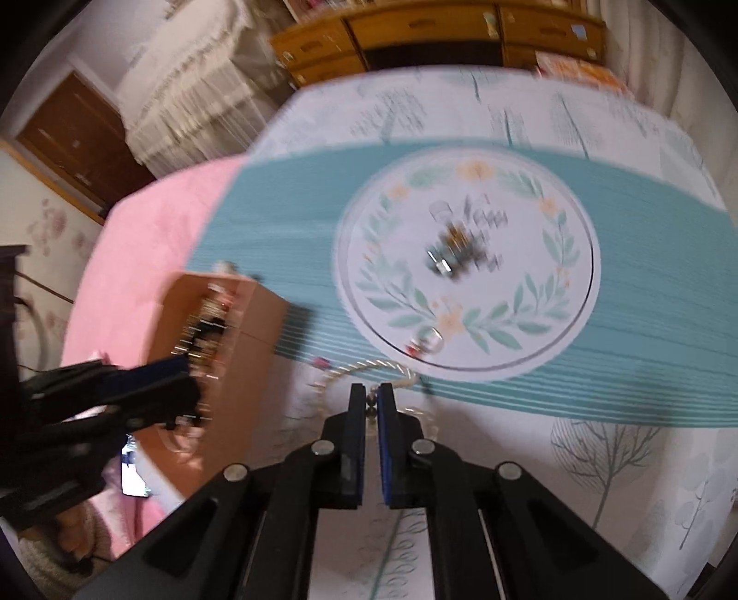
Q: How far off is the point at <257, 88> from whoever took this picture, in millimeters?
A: 827 mm
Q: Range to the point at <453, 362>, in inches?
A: 6.5 in
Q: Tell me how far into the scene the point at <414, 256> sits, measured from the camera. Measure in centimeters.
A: 19.7 cm
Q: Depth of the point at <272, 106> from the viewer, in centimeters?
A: 93.4 cm
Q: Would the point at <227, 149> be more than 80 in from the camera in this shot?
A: no
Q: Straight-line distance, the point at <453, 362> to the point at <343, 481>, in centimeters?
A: 11.5 cm
